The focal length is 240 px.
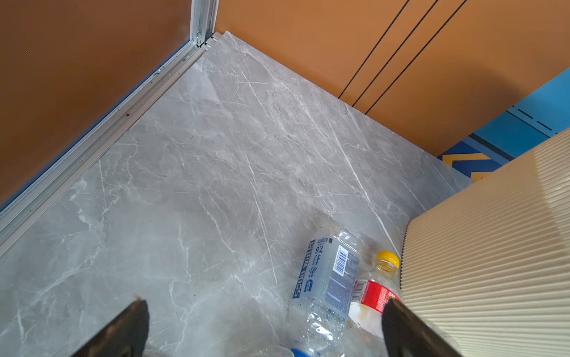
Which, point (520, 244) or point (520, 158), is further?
point (520, 158)

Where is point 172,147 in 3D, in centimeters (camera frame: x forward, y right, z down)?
(34.4, -16.7, -4.3)

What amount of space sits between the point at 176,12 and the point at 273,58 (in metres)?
0.211

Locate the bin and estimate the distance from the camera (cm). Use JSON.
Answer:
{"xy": [510, 243], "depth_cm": 27.3}

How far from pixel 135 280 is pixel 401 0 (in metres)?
0.549

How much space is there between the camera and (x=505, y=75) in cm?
46.1

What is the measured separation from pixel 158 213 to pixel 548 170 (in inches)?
17.07

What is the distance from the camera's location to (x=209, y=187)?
34.0 centimetres

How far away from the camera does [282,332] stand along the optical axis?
0.965ft

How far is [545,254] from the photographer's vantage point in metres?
0.241

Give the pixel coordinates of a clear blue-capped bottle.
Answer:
[326, 281]

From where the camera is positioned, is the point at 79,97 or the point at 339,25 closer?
the point at 79,97

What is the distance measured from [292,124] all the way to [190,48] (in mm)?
283

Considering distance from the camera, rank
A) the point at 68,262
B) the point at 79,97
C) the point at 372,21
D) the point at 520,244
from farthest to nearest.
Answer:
the point at 372,21
the point at 79,97
the point at 520,244
the point at 68,262

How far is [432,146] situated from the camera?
60.1 cm

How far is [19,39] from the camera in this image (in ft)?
0.685

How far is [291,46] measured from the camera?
0.523 m

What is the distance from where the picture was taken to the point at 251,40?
21.03 inches

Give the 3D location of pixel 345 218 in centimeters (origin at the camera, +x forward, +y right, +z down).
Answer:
(41.0, 9.7, 6.1)
